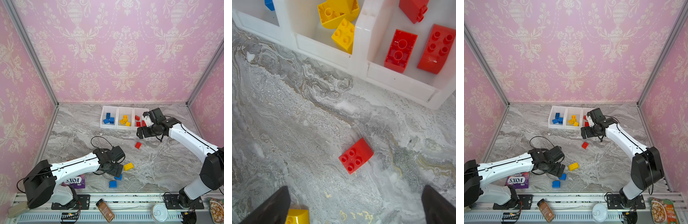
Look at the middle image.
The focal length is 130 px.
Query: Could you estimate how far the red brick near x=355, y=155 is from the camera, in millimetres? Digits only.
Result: 213
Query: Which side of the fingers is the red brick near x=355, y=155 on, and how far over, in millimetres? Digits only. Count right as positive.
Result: +4
